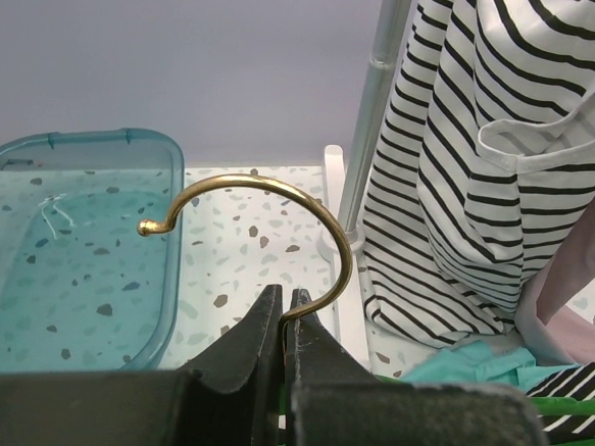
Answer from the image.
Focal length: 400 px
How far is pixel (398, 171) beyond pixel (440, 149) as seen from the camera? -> 0.100 m
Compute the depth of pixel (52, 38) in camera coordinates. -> 0.509 m
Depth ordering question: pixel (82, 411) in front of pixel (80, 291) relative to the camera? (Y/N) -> Y
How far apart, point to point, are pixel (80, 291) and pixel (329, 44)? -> 0.439 m
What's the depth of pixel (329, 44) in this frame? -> 0.529 m
